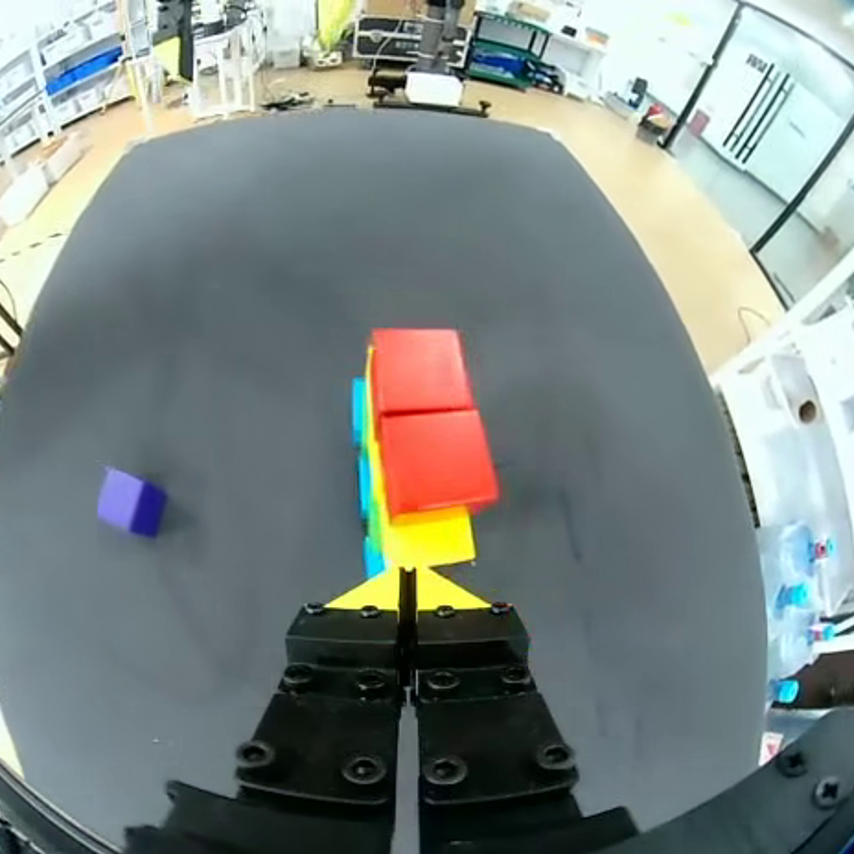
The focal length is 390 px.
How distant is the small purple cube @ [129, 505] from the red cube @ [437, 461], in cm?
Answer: The distance is about 17.6cm.
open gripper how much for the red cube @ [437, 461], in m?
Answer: Probably around 0.032m.
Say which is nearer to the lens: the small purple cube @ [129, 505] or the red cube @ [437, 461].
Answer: It's the red cube.
